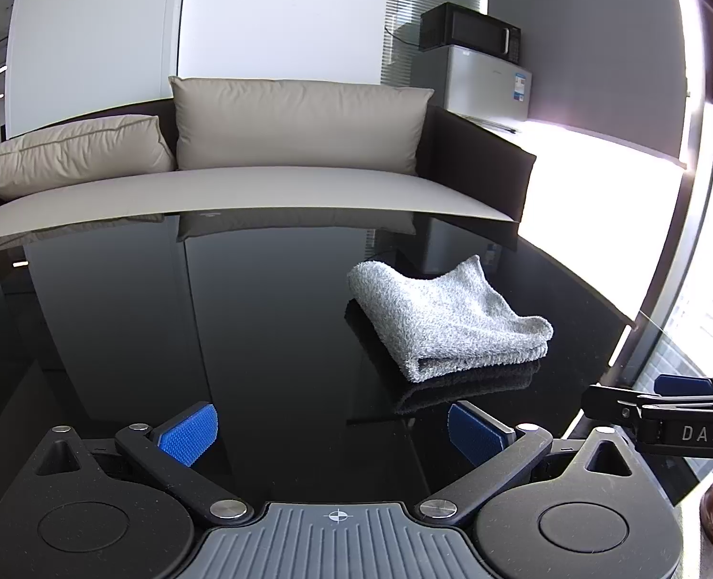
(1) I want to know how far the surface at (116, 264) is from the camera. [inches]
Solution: Its depth is about 15.0 in.
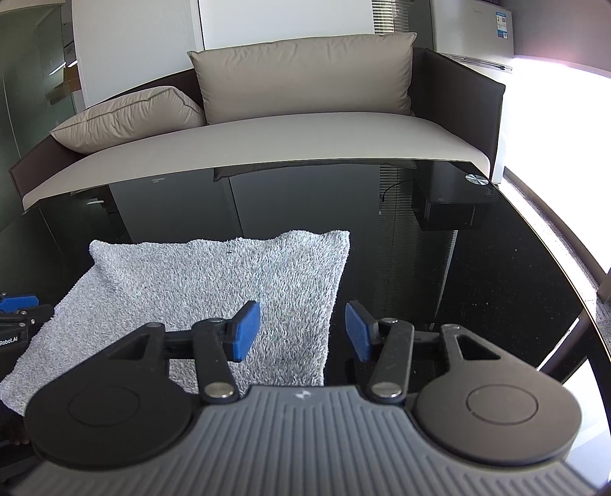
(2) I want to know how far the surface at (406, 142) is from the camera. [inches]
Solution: Its depth is about 25.7 in.
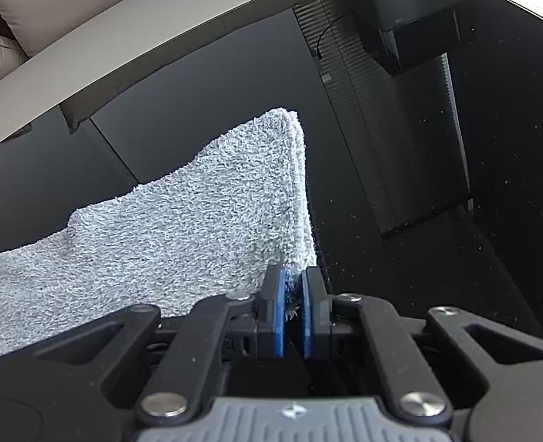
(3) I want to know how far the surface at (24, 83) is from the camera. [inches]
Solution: Its depth is about 33.0 in.
